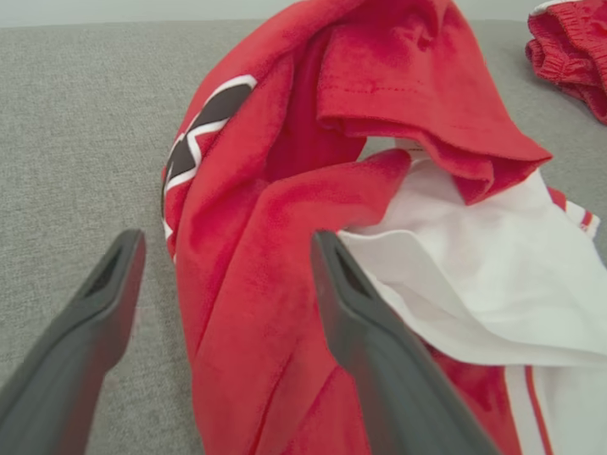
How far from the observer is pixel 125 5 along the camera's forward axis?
0.406 meters

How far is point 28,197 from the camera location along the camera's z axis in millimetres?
157

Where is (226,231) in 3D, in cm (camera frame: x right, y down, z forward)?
(-2.7, 0.1, 14.5)

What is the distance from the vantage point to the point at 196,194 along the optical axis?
0.140 meters

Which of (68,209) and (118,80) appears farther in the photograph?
(118,80)

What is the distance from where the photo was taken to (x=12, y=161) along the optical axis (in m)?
0.166

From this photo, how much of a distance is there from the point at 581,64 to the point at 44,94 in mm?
378

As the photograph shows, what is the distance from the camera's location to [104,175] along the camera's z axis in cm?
17.7

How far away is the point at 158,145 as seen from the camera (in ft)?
0.656

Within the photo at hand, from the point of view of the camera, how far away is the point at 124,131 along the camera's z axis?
200 millimetres

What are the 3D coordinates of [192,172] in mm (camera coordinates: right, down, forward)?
(-39, -20, 142)

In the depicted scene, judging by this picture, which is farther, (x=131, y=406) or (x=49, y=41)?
(x=49, y=41)

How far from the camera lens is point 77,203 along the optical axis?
0.535 feet

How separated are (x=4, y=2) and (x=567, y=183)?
0.477 metres

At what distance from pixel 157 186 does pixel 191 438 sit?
0.355 feet

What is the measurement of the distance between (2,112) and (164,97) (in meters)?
0.088

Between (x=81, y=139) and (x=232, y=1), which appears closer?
(x=81, y=139)

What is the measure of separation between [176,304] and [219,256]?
0.027 m

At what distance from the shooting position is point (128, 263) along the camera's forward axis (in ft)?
0.289

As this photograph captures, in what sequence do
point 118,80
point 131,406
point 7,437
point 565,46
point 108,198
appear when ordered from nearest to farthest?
point 7,437 < point 131,406 < point 108,198 < point 118,80 < point 565,46

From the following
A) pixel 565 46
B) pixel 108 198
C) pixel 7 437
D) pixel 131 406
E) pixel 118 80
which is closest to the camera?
pixel 7 437

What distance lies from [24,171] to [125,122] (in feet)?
0.197

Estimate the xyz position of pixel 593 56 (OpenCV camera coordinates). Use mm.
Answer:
(209, -125, 336)
